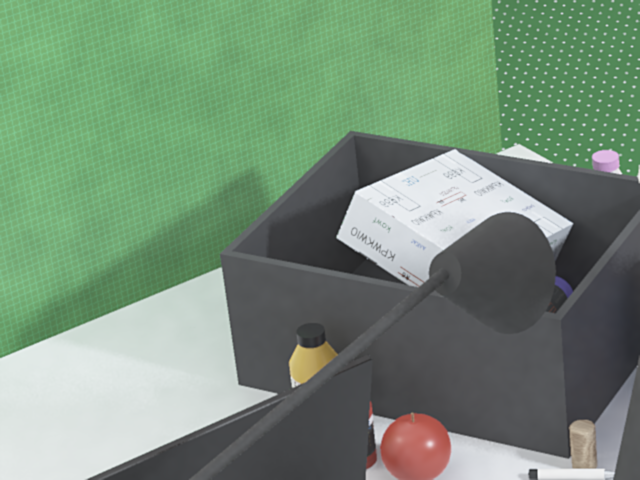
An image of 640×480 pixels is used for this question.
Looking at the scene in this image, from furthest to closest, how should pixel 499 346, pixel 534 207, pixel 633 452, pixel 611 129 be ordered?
pixel 611 129, pixel 534 207, pixel 499 346, pixel 633 452

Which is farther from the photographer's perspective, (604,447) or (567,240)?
(567,240)

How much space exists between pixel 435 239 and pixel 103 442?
1.395 ft

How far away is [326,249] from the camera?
2703mm

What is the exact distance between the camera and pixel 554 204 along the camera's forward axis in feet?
8.61

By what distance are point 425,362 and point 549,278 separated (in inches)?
12.15

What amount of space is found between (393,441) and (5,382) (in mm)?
517

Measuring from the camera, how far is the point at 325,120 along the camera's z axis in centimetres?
289.9

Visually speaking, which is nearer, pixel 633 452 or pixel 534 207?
pixel 633 452

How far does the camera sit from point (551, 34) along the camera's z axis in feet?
16.80

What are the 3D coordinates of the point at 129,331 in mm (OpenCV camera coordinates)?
(-222, 107, 2714)

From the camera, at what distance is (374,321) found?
2.44m

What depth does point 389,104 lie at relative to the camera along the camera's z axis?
2.95 meters

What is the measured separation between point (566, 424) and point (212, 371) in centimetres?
44.4

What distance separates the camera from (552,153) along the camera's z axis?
464.2 centimetres

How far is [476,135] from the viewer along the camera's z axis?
10.002ft

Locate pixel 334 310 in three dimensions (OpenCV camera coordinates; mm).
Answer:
(15, 75, 2466)
